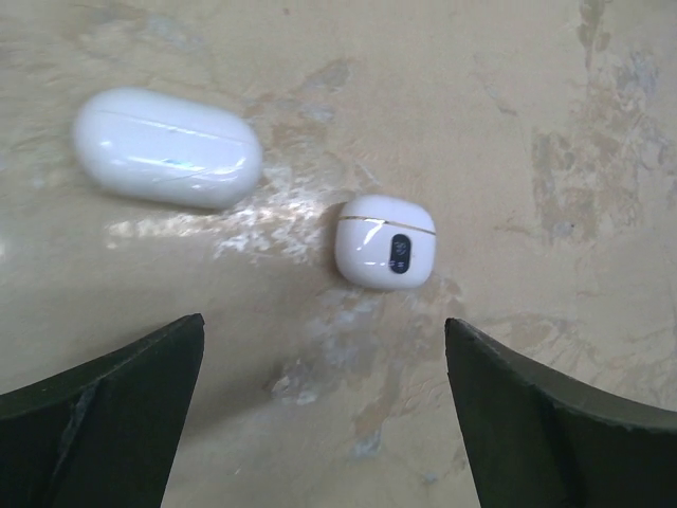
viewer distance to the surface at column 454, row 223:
245 millimetres
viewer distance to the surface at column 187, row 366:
132 millimetres
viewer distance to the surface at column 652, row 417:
63 millimetres
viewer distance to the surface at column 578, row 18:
319 millimetres
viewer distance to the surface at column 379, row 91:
223 millimetres
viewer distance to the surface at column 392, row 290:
221 millimetres
